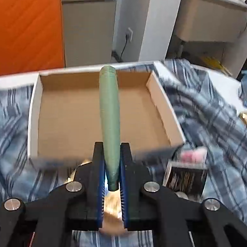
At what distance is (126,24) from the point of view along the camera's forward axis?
143.8 centimetres

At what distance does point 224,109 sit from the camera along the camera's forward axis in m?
0.40

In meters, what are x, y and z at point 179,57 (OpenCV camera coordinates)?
(0.592, -0.670, 1.930)

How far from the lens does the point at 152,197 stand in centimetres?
7.2

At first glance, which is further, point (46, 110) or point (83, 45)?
point (83, 45)

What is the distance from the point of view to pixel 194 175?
278 mm

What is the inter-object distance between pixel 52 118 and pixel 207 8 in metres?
1.40

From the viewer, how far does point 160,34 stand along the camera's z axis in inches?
50.26

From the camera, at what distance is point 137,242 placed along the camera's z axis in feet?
0.78

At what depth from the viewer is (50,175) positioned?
0.28 metres

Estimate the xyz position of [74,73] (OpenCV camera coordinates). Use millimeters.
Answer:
(-97, -98, 371)

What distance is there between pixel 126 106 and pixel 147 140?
0.08 metres

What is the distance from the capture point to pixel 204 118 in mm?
378

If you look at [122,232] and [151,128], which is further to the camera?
[151,128]

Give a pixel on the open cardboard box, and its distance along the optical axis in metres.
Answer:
(73, 114), 0.356 metres

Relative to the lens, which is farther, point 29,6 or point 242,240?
point 29,6

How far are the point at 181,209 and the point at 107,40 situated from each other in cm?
116.4

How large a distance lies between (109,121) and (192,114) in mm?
325
